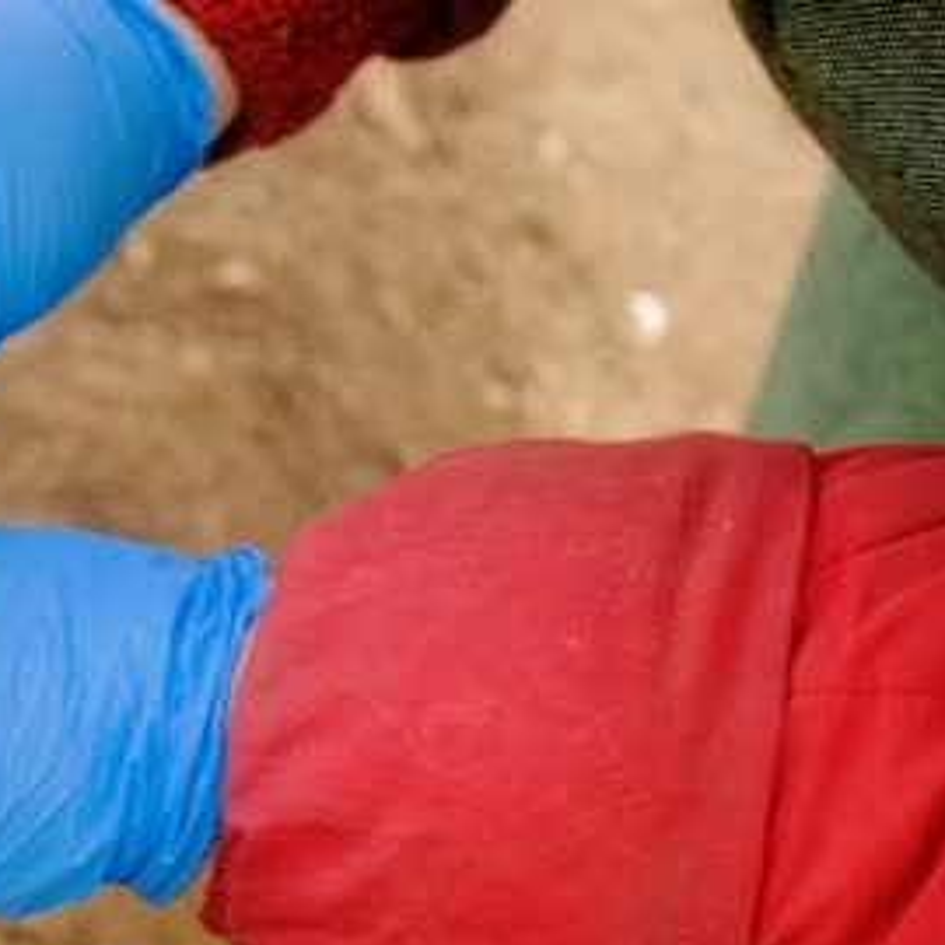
Input: How far does the glove cuff at x=190, y=729 extend at its longest? Use centimeters.
Output: 7.6
